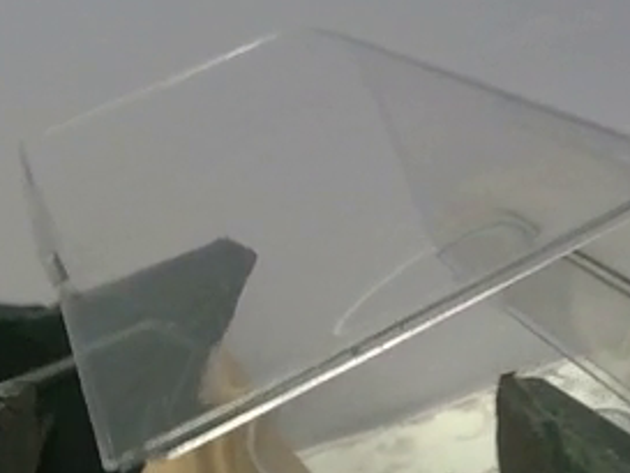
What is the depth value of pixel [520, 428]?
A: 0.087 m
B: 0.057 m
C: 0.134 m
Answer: C
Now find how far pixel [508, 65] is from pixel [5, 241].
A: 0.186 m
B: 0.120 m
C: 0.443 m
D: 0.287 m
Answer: C
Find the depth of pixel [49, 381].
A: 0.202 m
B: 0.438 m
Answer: A
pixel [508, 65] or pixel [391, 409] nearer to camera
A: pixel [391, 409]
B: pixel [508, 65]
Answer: B
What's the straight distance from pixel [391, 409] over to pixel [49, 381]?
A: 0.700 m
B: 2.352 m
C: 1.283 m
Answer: A
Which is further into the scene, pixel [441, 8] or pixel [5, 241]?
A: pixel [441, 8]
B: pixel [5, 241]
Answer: B
